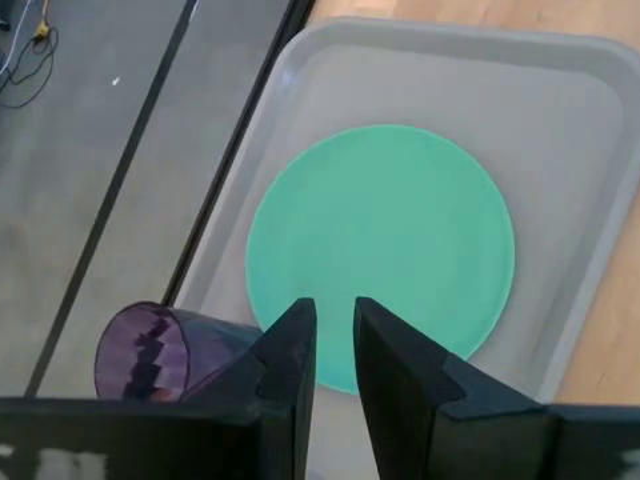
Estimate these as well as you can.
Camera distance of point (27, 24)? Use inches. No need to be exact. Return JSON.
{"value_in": 92}
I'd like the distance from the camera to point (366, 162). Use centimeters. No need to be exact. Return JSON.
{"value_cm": 43}
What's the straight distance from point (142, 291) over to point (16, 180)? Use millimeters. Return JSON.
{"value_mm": 1129}
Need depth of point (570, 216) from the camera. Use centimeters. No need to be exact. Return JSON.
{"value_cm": 36}
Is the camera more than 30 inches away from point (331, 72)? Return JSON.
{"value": false}
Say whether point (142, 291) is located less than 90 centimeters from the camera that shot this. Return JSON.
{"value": false}
